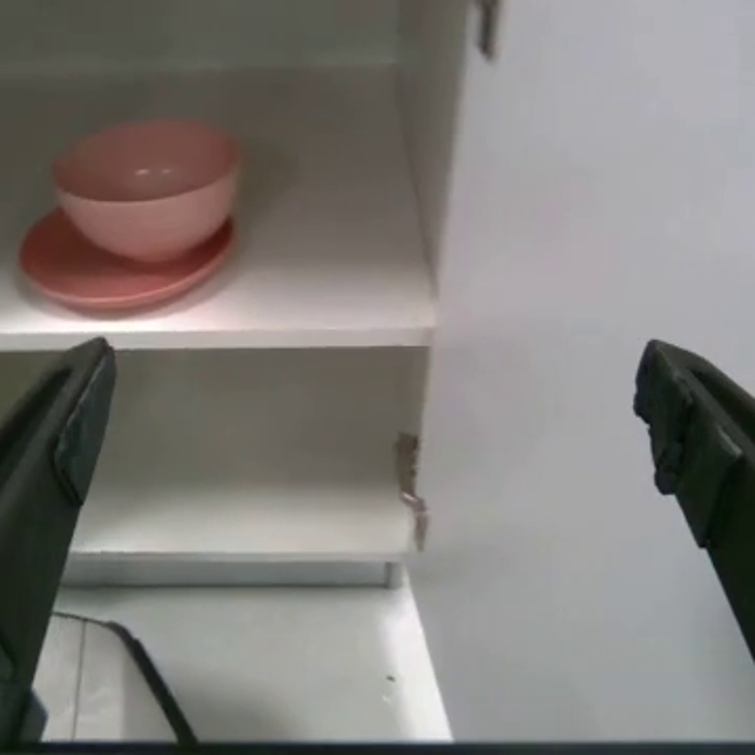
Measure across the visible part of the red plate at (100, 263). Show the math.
Physical size: about 15.2 cm
Endpoints: (19, 258), (213, 272)
Size in the image = sqrt((213 - 19)^2 + (272 - 258)^2) = 195 px
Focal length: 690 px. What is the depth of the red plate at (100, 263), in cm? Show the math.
Distance from the camera = focal length * physical size / size in the image = 690 * 15.2 / 195 = 53.8 cm
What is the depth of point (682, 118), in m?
0.193
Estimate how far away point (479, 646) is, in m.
0.463
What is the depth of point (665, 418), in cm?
11.1
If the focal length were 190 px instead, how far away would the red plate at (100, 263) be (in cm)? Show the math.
Distance from the camera = focal length * physical size / size in the image = 190 * 15.2 / 195 = 14.8 cm
